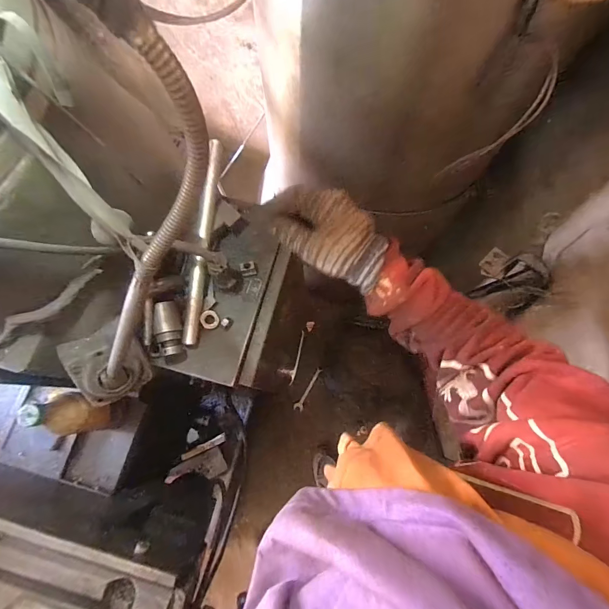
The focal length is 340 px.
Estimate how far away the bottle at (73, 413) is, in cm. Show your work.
Endpoints: (18, 422), (129, 403)
True size ≈ 19.1 cm
Apparent size = √((129 − 18)² + (422 − 403)²) = 113 px
Distance = focal length × true size ÷ apparent size = 340 × 19.1 ÷ 113 = 57.5 cm
